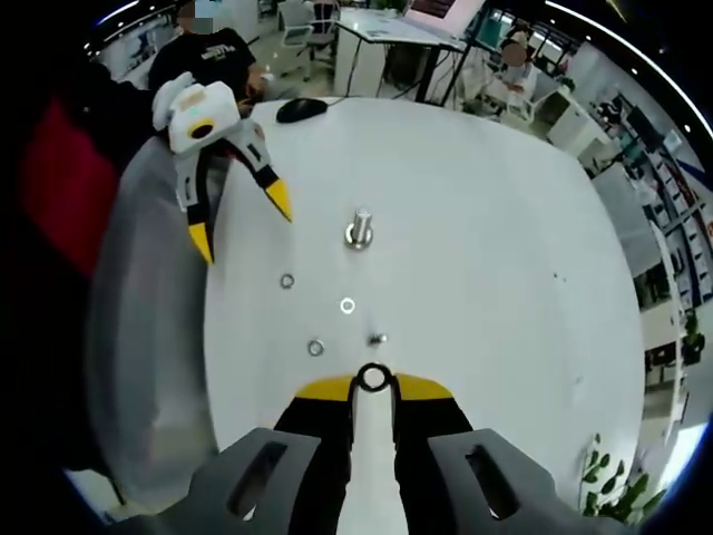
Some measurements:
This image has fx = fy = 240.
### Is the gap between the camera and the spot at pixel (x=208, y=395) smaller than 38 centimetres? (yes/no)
Yes

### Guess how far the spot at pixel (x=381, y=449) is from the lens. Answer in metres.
0.226

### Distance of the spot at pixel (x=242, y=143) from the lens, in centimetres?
20.5

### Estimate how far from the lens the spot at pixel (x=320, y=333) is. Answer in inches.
10.5

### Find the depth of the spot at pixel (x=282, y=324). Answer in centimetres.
26.5

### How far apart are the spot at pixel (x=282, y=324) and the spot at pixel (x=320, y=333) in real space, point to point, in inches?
1.8

